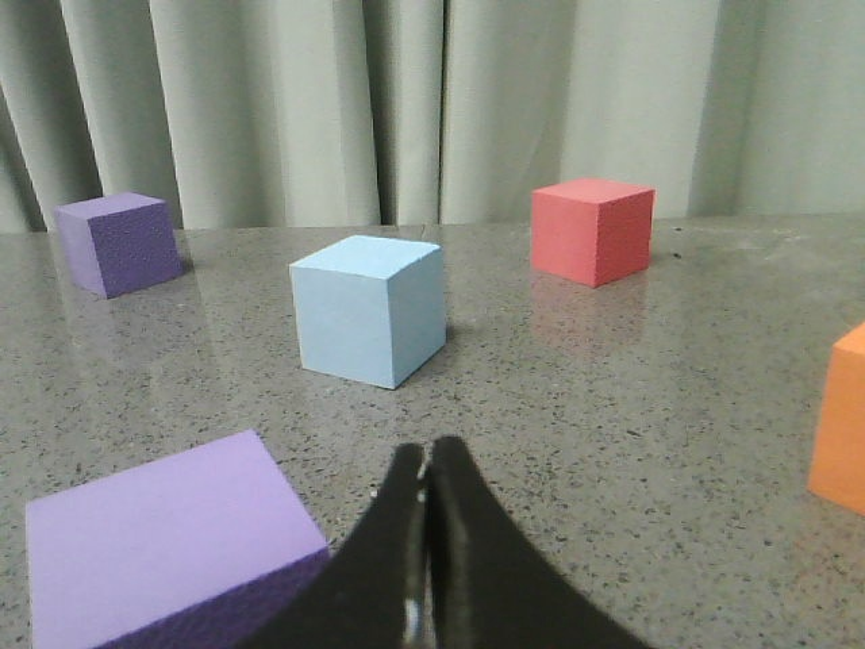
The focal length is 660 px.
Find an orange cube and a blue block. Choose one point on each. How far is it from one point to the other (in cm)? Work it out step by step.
Orange cube: pixel (835, 479), depth ≈ 24.6 cm
Blue block: pixel (368, 291), depth ≈ 32.9 cm
Offset in the image plane ≈ 19.3 cm
Depth offset = 32.9 − 24.6 = 8.3 cm
Straight-line distance = √(offset in the image plane² + depth offset²) = √(19.3² + 8.3²) = 21.0 cm
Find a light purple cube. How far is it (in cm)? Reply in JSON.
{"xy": [179, 550], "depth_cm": 15.6}
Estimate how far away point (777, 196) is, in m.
0.633
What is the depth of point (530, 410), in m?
0.319
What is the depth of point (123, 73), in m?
0.638
